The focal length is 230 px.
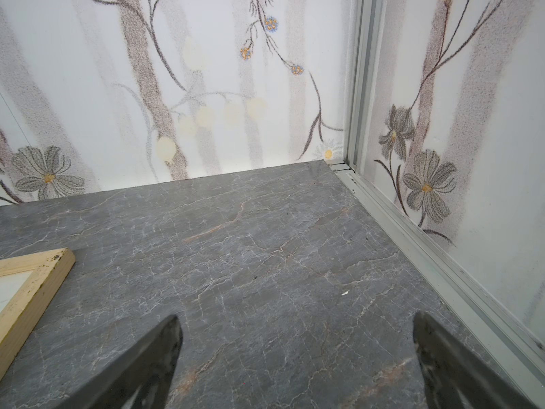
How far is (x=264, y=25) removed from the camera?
1.326 feet

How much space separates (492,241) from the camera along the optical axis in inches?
9.95

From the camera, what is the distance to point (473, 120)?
0.820 ft

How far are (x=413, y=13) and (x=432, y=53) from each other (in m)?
0.073

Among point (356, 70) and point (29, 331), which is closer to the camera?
point (29, 331)

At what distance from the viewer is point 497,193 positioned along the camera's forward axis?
23.8 centimetres

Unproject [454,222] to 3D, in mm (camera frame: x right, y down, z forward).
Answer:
(256, 24, 300)

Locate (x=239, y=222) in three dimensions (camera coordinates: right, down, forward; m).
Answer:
(-0.047, 0.024, 0.354)

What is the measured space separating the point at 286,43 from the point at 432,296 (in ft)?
1.450

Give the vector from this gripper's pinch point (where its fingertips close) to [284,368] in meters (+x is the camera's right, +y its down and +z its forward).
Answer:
(0.002, 0.080, 0.101)

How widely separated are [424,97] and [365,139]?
173mm

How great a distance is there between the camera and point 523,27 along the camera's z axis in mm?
189

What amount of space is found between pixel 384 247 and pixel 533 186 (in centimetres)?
15.8

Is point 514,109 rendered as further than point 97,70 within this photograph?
No

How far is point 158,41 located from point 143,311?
38.5cm

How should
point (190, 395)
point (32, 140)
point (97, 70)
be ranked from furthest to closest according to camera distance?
point (32, 140) > point (97, 70) > point (190, 395)

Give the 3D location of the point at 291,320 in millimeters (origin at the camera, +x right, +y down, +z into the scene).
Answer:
(20, 105, 227)

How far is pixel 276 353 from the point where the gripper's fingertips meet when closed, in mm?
132

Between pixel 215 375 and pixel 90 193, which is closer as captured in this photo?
pixel 215 375

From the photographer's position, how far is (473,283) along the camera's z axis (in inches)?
11.11

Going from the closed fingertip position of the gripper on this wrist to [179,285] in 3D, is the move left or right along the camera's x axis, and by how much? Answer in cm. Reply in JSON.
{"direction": "left", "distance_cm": 11.1}

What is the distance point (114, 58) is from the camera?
15.70 inches

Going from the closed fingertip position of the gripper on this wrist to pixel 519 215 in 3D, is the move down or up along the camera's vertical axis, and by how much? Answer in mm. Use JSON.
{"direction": "up", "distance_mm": 36}

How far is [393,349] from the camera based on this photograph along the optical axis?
19.5cm

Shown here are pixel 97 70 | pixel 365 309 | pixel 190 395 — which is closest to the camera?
pixel 190 395

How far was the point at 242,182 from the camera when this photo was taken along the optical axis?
450 millimetres
